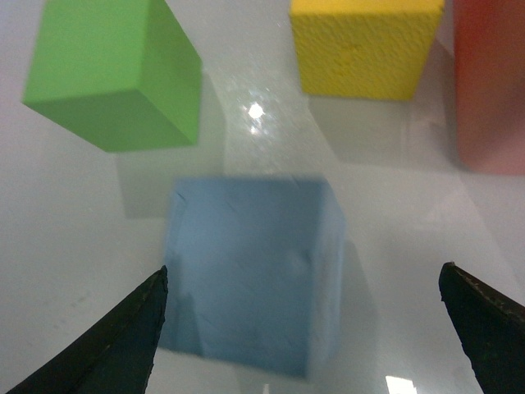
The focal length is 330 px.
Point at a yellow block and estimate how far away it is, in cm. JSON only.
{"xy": [362, 48], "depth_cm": 14.6}
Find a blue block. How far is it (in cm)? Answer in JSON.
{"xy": [256, 245], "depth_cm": 10.7}
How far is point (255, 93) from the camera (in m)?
0.204
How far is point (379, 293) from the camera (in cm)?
16.1
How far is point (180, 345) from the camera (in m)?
0.105
